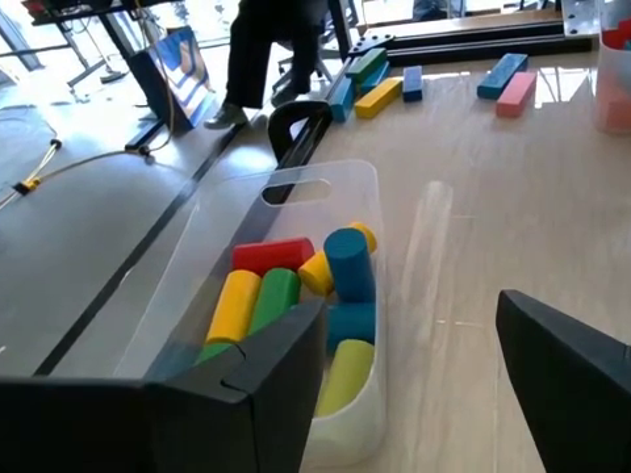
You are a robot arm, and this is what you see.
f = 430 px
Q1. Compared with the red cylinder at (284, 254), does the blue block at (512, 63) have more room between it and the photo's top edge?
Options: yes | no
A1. no

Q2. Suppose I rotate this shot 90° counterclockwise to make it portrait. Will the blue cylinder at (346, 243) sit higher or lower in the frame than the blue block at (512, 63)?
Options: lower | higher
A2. lower

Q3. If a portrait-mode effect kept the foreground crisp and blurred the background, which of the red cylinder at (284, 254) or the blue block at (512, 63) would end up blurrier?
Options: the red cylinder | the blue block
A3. the blue block

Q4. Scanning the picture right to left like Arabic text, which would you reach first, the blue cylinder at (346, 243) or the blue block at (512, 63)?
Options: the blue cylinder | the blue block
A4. the blue block

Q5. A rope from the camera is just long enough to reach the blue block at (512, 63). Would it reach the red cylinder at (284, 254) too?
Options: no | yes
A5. yes

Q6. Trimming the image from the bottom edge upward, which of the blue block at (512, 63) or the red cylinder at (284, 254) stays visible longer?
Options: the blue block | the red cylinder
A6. the blue block

